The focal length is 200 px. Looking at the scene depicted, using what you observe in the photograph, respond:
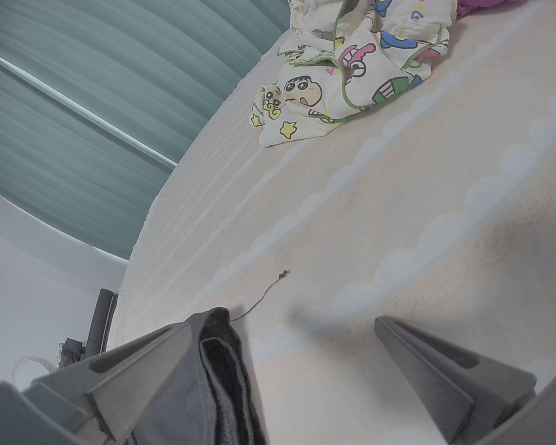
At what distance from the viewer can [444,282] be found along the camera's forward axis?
7.1 cm

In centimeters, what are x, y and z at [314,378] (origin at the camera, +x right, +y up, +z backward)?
(2.0, -8.5, -9.3)

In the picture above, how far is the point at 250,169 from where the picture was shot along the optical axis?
0.268m

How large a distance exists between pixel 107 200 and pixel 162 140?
90.0 centimetres

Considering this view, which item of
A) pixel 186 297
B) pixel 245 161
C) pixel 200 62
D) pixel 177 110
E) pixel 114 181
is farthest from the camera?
pixel 114 181

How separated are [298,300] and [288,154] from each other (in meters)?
0.150

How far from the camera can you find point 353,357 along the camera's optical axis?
3.34 inches

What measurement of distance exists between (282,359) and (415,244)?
0.102 meters

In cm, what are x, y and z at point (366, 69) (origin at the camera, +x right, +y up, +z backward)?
(6.6, 11.4, -12.1)

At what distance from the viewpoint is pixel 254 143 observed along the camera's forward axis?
0.303 m

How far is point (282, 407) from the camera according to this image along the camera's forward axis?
0.094 meters

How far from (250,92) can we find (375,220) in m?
0.627

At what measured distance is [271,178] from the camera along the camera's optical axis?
21.5 cm

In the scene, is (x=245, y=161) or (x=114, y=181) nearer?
(x=245, y=161)

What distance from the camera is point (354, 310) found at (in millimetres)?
97

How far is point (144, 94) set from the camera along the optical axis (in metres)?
1.097

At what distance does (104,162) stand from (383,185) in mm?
2021

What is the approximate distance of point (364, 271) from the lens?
10.3 centimetres

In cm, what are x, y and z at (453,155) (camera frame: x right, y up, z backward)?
(9.8, 3.8, -8.7)

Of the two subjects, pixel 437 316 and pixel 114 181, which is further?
pixel 114 181

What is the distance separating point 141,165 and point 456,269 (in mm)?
1908

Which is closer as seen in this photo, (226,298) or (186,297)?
(226,298)

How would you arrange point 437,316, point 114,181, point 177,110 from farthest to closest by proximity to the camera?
1. point 114,181
2. point 177,110
3. point 437,316
